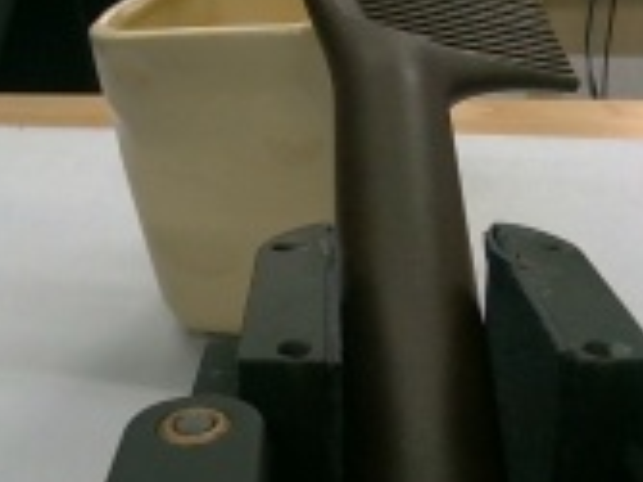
### Need to know the nearer one: the comb at (406,202) or the spot at pixel (591,156).
the comb at (406,202)

### What is the Euclidean distance between the spot at pixel (533,28) and the comb at (406,202) (centimetres)? Round it. Spell it out.
seven centimetres

### Figure out whether the spot at pixel (533,28) or the spot at pixel (259,94) is nearer the camera.
the spot at pixel (533,28)

### In this picture, how far from the camera is the spot at pixel (440,90) (centimetres)? Round it. Spell it out.
thirteen centimetres

### How far away from the viewer does the spot at pixel (205,294) sit (centimetres)? Round it. Spell it out.
twenty-eight centimetres

### What's the depth to the spot at pixel (232,156) (centimetres)? Round it. Spell it out.
twenty-five centimetres

